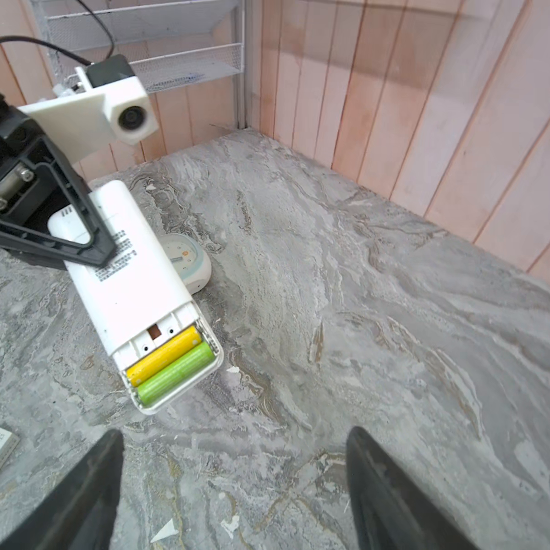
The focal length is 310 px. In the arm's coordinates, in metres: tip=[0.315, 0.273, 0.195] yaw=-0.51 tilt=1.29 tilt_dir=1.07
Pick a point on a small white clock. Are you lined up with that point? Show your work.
Small white clock: at (189, 258)
Where the gripper would land if it went straight down: (240, 548)
Offset right in the picture ≈ -0.058 m
Offset up in the picture ≈ 0.262 m
Picture right, in the arm's axes = (cos(yaw), sin(yaw)) = (cos(-0.51), sin(-0.51)) = (0.873, -0.488)
Picture up, in the arm's axes = (-sin(yaw), cos(yaw)) = (0.488, 0.873)
Move = offset right × picture right + offset up × picture up = -0.058 × (0.873, -0.488) + 0.262 × (0.488, 0.873) = (0.077, 0.257) m
Target = tip + move = (0.315, 0.273) + (0.077, 0.257) = (0.392, 0.530) m
Length of the move = √(0.077² + 0.257²) = 0.268 m
Lined up (within 0.02 m)? 0.268 ≥ 0.02, so no
